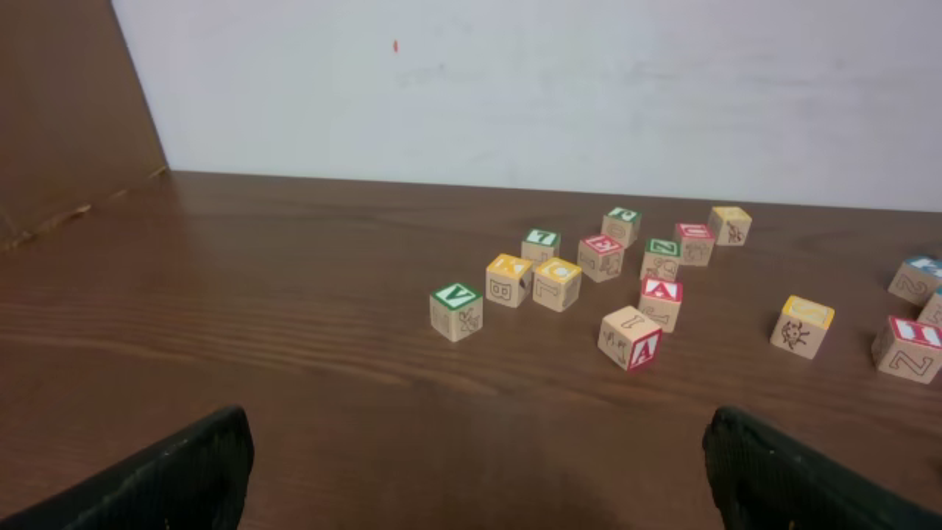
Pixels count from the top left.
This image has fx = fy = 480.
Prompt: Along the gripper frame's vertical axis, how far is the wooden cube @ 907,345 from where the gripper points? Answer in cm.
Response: 12 cm down.

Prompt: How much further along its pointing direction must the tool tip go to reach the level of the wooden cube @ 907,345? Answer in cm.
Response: 19 cm.

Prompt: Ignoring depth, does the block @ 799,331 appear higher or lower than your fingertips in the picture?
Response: Higher.

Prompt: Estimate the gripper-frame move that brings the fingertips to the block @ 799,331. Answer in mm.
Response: 235 mm to the right / 122 mm down / 217 mm forward.

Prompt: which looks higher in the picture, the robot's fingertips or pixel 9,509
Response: The robot's fingertips.

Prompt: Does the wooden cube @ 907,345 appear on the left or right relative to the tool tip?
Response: Right.

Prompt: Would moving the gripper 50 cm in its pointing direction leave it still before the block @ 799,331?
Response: No.

